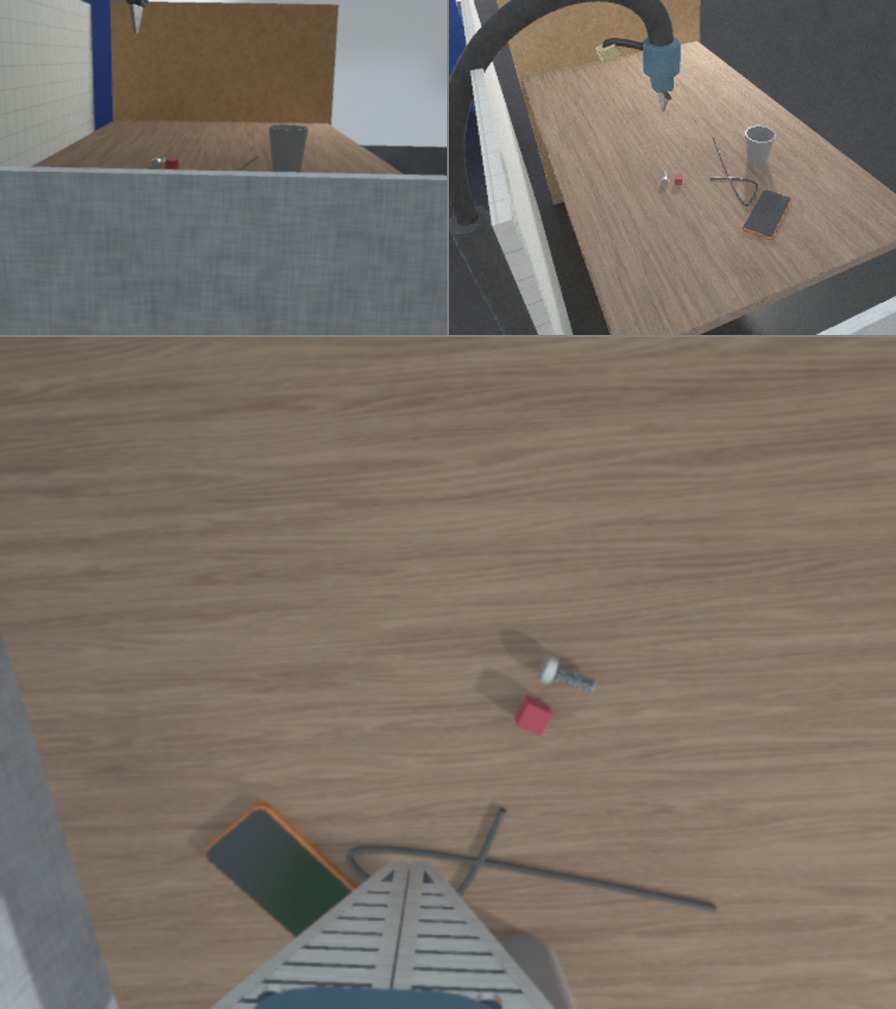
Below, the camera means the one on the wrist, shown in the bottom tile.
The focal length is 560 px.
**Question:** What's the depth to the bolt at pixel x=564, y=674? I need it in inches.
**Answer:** Approx. 15.0 in

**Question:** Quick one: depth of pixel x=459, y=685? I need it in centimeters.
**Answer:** Approx. 39.9 cm

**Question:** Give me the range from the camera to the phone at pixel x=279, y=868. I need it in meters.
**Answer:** Approx. 0.439 m

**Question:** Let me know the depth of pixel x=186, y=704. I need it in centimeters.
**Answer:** Approx. 41.0 cm

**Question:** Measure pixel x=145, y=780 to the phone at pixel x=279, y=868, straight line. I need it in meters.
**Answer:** Approx. 0.124 m

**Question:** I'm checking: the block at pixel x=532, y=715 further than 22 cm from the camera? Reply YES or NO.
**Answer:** YES

